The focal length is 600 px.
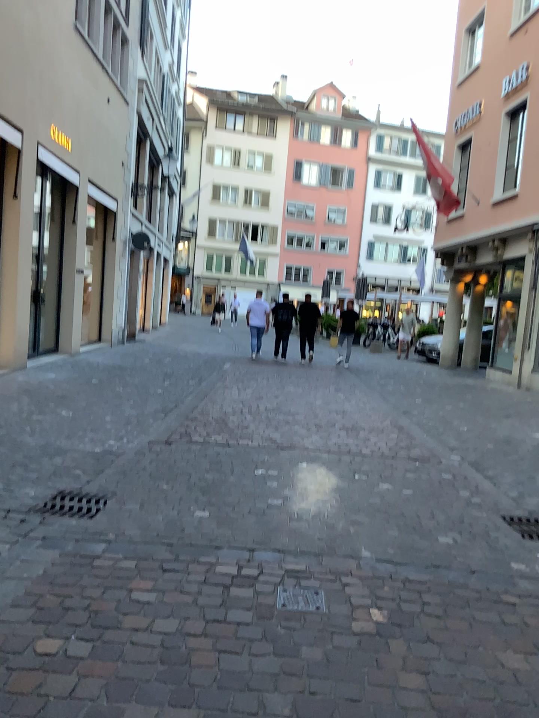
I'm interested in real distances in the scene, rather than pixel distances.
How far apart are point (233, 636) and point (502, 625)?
46.2 inches

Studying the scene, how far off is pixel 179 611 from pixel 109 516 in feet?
4.22

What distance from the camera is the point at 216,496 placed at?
13.2 feet

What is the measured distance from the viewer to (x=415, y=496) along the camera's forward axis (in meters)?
4.33

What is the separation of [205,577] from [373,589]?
79 cm

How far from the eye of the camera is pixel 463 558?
130 inches

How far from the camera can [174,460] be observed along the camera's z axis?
4828 mm

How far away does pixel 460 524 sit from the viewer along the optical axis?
12.7ft

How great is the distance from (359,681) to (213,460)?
2920 millimetres

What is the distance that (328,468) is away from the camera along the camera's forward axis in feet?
15.8

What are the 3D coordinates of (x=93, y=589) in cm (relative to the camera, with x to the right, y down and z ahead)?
(-78, 105, 263)

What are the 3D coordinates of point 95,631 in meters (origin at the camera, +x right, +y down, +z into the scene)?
(-0.66, 1.07, 2.28)

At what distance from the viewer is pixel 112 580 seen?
273cm

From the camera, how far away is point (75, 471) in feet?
14.6

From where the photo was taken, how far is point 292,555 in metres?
3.13

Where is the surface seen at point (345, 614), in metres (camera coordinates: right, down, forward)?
(0.33, 1.12, 2.54)
